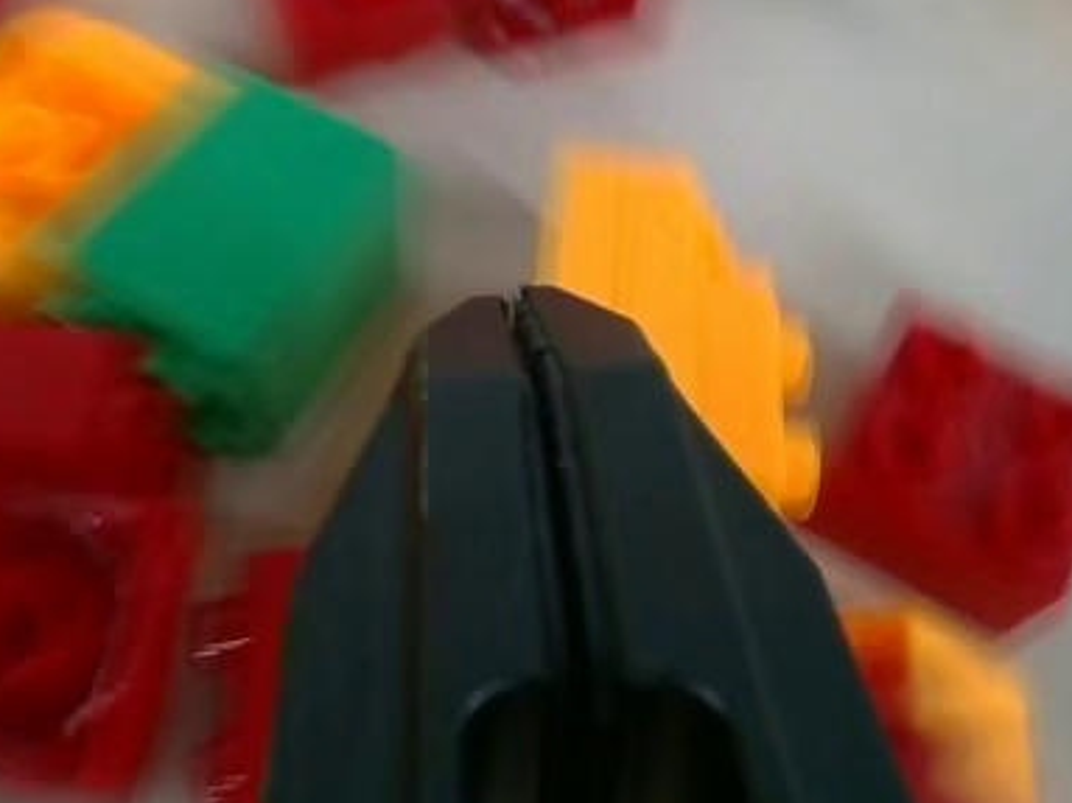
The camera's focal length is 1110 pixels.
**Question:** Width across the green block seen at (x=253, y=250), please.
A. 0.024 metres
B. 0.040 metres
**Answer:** B. 0.040 metres

